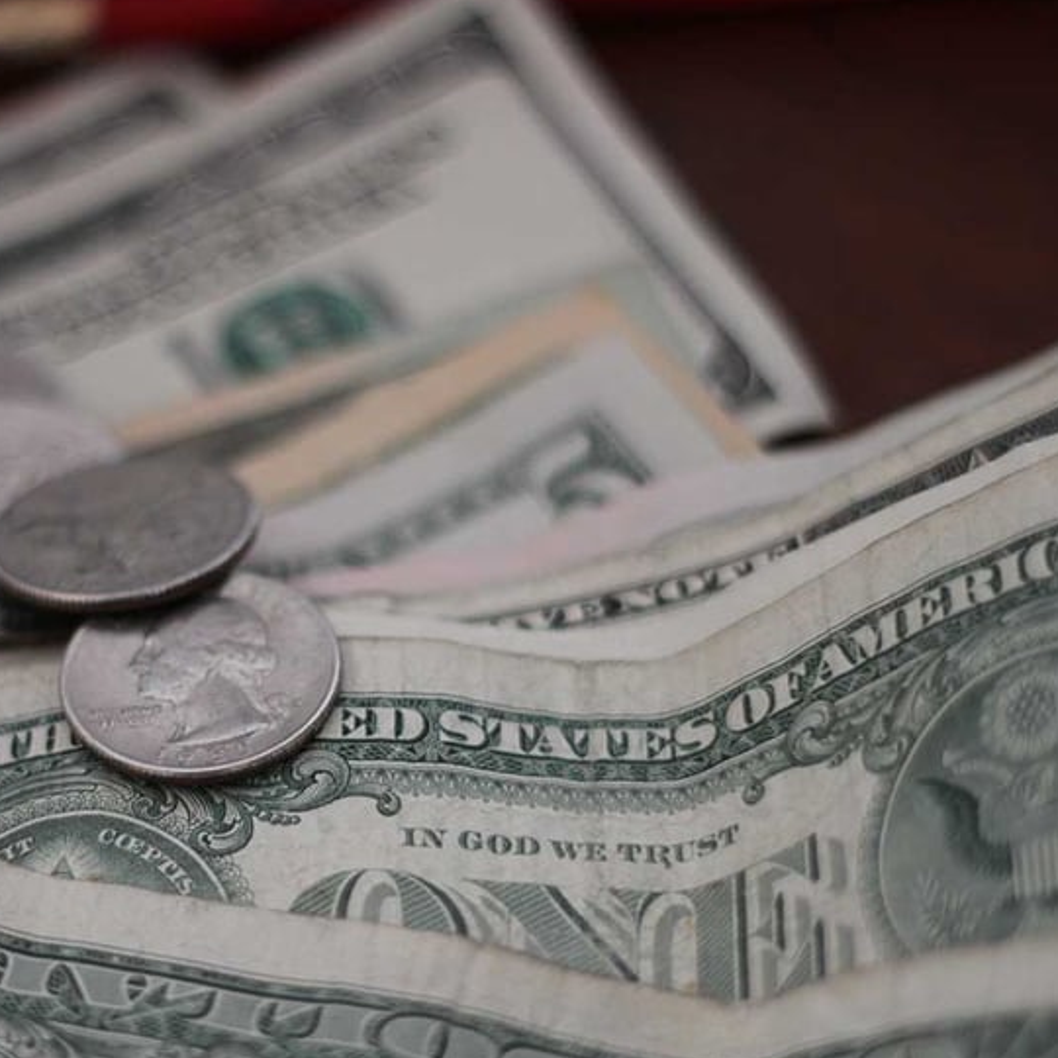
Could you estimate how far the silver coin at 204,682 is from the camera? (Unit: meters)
about 0.235 meters
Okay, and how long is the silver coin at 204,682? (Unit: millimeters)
about 24 millimeters
